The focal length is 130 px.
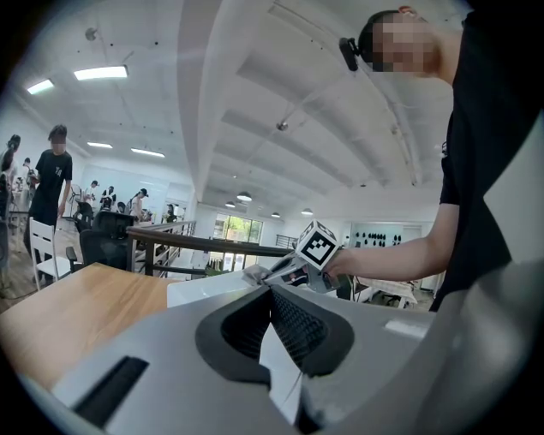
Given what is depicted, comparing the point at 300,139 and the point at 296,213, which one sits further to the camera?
the point at 296,213

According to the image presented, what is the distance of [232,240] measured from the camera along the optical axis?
5.86m

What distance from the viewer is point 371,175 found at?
12.972ft

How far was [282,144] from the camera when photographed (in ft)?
11.17

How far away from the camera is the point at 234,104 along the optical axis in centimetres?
232.9

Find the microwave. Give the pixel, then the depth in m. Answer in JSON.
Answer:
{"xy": [203, 289], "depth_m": 0.237}

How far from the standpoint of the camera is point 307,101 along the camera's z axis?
1.97m

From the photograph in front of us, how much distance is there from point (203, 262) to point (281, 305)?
8247 mm

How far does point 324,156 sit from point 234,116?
287.9 cm

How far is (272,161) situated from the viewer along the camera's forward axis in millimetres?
4481

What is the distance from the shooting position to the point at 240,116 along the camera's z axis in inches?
105.95

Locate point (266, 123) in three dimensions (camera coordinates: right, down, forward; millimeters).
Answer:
(-128, -2383, 2872)

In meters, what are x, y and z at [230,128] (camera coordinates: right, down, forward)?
(-1.133, -2.464, 3.100)

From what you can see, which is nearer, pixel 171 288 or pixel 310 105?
pixel 171 288

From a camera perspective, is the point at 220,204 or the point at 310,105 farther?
the point at 220,204

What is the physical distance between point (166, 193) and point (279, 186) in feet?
15.59

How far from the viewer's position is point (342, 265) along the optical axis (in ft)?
0.83

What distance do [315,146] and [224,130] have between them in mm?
2681
